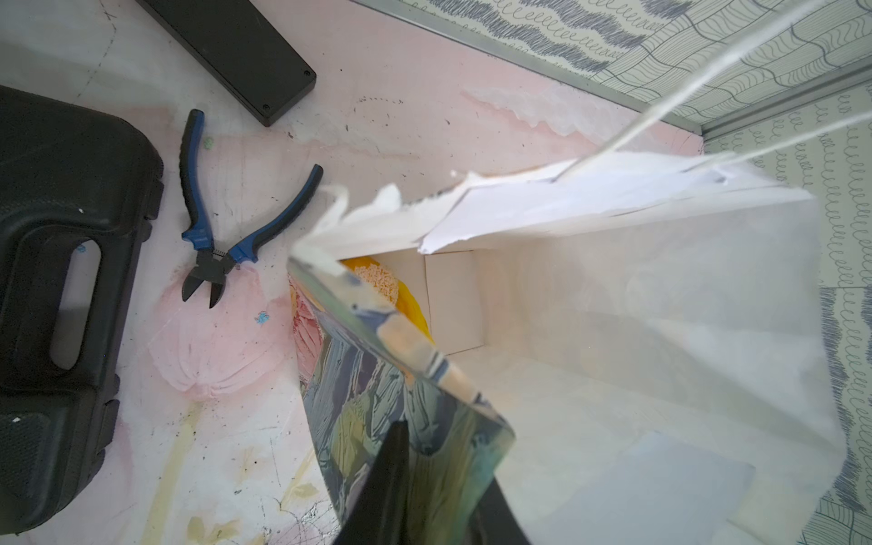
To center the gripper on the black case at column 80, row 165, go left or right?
left
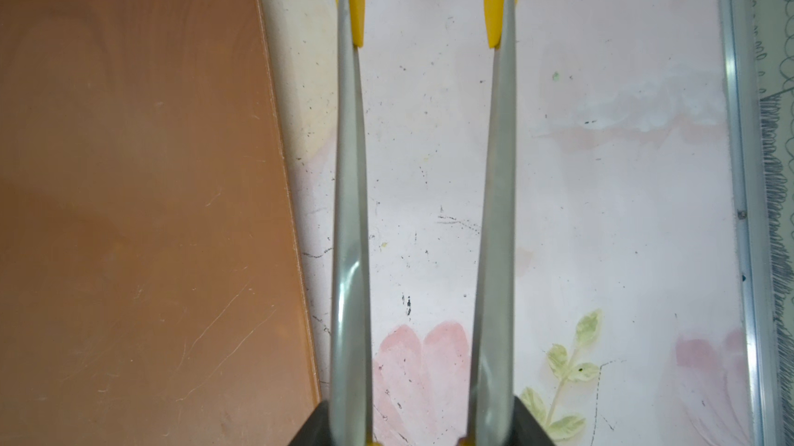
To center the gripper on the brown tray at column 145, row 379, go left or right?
left
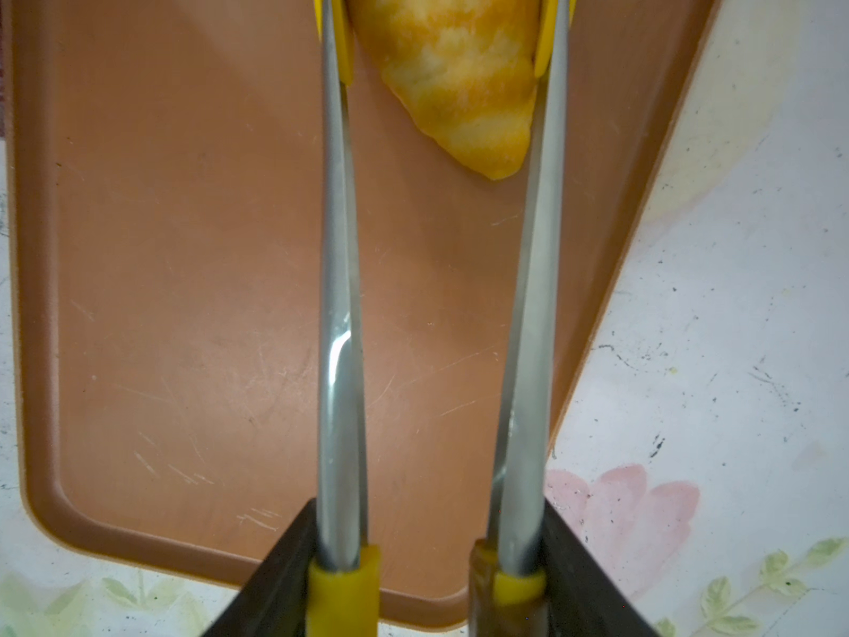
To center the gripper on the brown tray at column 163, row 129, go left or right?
left
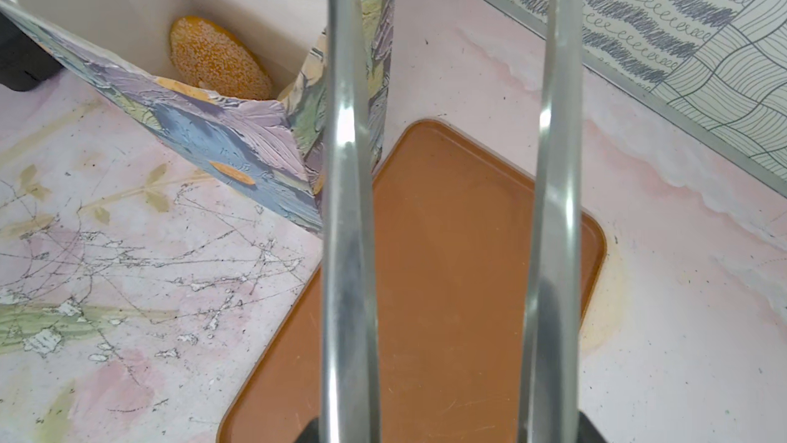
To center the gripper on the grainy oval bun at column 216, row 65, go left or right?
left
